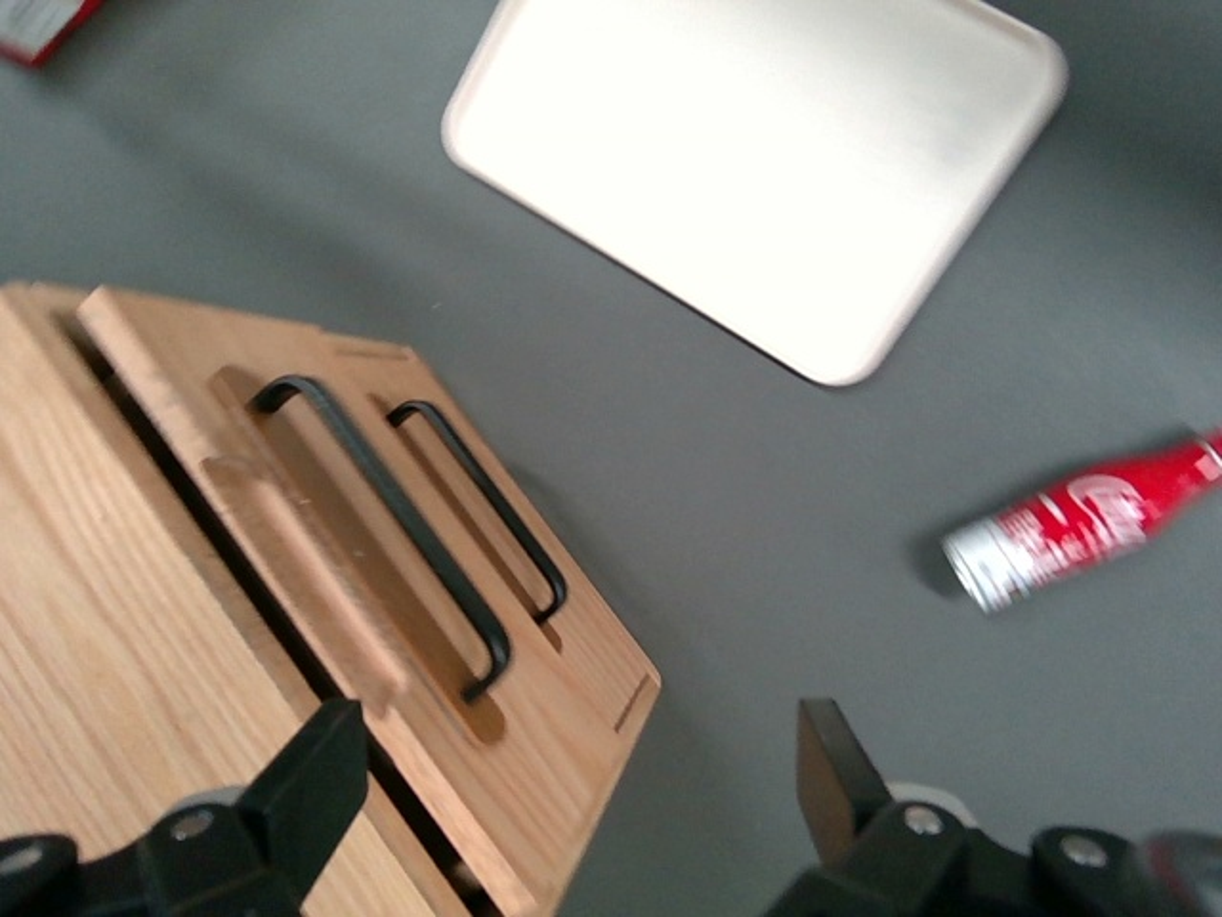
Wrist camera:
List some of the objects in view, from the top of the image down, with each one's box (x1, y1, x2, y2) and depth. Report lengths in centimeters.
- white tray: [443, 0, 1067, 384], 52.4 cm
- wooden drawer cabinet: [0, 285, 659, 915], 28.7 cm
- red bottle: [943, 430, 1222, 613], 46.5 cm

